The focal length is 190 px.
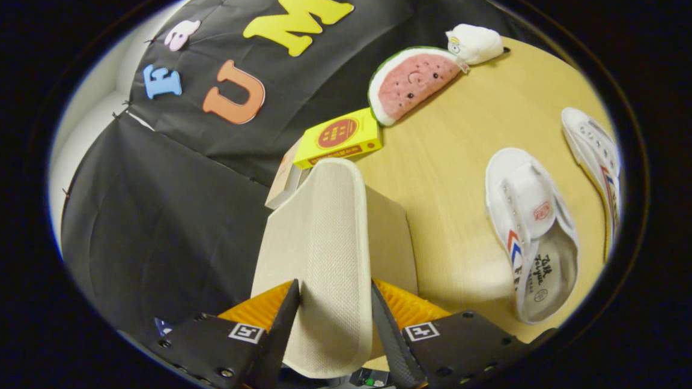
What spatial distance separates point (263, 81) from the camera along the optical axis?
23.74 inches

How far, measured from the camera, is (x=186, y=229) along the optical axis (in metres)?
0.68

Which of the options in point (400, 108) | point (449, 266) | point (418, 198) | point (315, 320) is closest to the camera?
point (315, 320)

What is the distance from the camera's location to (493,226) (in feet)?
0.64

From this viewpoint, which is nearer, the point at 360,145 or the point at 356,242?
the point at 356,242

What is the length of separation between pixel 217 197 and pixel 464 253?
1022 millimetres

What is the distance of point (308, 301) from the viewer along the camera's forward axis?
0.12 metres

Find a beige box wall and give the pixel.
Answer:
[393,245]

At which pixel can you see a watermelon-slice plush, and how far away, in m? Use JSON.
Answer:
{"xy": [413, 83], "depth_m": 0.363}

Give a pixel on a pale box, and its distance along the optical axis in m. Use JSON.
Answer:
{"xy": [285, 182], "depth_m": 0.559}

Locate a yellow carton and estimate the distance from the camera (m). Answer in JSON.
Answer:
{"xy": [341, 137], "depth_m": 0.513}

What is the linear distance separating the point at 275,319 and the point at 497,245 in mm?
250

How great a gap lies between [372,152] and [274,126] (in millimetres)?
524

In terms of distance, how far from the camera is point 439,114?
372mm

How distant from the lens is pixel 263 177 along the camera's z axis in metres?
1.00

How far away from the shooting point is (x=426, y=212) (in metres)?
0.30

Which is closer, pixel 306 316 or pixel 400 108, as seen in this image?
pixel 306 316

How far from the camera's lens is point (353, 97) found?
2.212ft

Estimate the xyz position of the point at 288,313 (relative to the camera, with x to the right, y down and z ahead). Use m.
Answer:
(-0.035, 0.086, 0.096)

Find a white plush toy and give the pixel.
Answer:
(476, 44)

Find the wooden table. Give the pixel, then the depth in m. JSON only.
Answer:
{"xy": [446, 154], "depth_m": 0.321}

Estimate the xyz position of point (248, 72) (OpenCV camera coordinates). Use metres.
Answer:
(-0.395, -0.581, 0.559)
